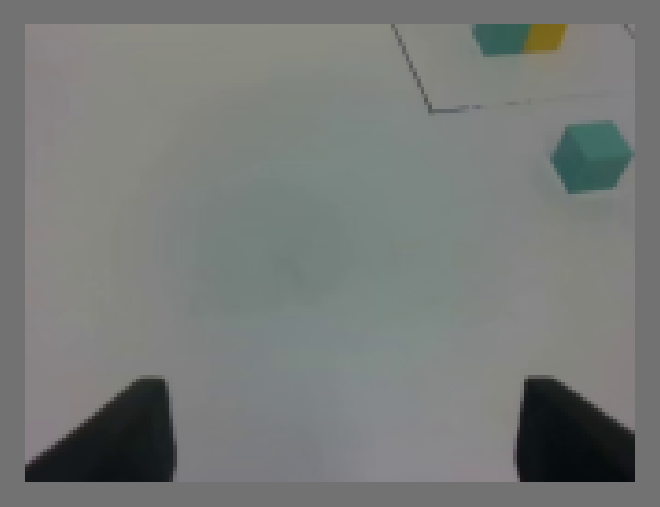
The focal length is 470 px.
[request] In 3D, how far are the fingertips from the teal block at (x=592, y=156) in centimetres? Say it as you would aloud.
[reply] Thirty-nine centimetres
